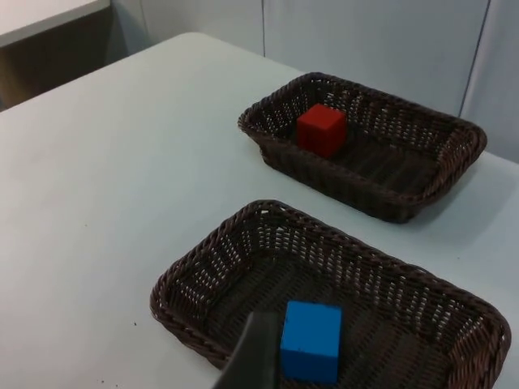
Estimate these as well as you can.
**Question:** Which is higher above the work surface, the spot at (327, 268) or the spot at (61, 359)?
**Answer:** the spot at (327, 268)

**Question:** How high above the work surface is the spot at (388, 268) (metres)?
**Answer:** 0.061 metres

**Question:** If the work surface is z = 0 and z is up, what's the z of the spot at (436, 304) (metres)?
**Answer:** 0.049 metres

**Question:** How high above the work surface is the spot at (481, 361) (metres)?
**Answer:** 0.056 metres

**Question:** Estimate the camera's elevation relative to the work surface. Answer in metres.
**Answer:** 0.436 metres

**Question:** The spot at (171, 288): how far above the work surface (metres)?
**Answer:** 0.055 metres

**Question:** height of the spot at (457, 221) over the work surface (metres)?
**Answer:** 0.000 metres

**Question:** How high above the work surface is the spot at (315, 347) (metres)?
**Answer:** 0.063 metres

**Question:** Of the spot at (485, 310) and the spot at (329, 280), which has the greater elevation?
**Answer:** the spot at (485, 310)

